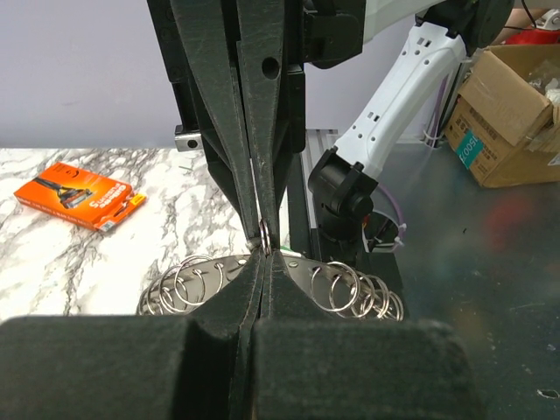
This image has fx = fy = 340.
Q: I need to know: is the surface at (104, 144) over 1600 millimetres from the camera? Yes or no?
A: No.
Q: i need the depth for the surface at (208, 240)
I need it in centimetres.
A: 55.7 centimetres.
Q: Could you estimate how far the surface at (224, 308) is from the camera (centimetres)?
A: 8.4 centimetres.
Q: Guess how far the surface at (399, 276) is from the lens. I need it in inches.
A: 20.2 inches.
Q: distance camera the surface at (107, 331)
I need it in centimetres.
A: 3.3 centimetres.
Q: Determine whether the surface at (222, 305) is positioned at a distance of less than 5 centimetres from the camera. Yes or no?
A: No.
